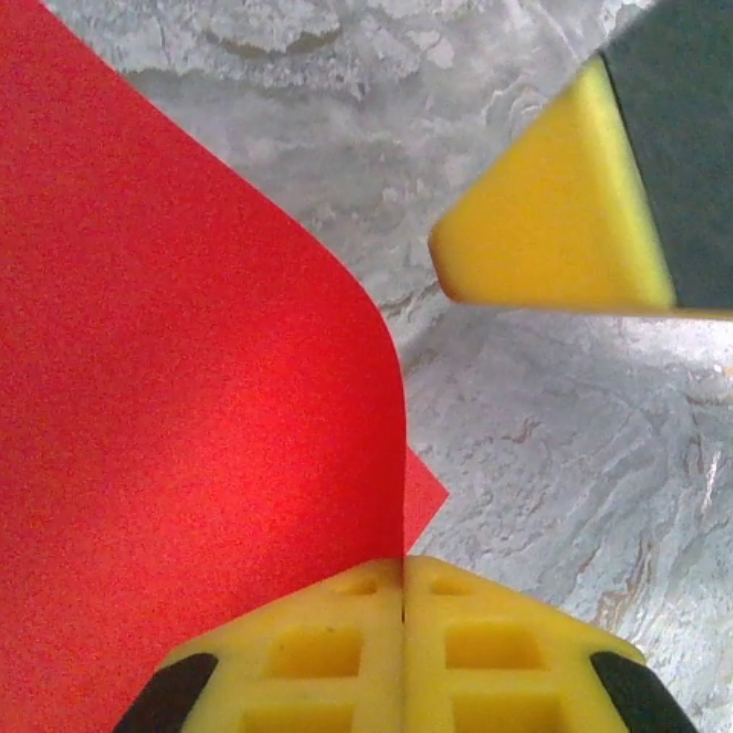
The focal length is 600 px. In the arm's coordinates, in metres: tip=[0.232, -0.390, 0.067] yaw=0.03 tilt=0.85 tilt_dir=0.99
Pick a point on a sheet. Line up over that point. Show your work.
Sheet: pixel (122, 384)
Spot straight below the gripper: (286, 566)
Offset right in the picture ≈ -0.036 m
Offset up in the picture ≈ 0.036 m
Picture right, in the arm's axes = (cos(yaw), sin(yaw)) = (cos(0.03), sin(0.03)) = (1.000, 0.030)
Picture up, in the arm's axes = (-sin(yaw), cos(yaw)) = (-0.030, 1.000)
Move = offset right * picture right + offset up * picture up = -0.036 * (1.000, 0.030) + 0.036 * (-0.030, 1.000) = (-0.037, 0.035) m
Goal = tip + move = (0.232, -0.390) + (-0.037, 0.035) = (0.195, -0.355) m
Distance to move = sqrt((-0.037)^2 + 0.035^2) = 0.051 m
Lined up already (within 0.02 m)? 0.051 >= 0.02, so no
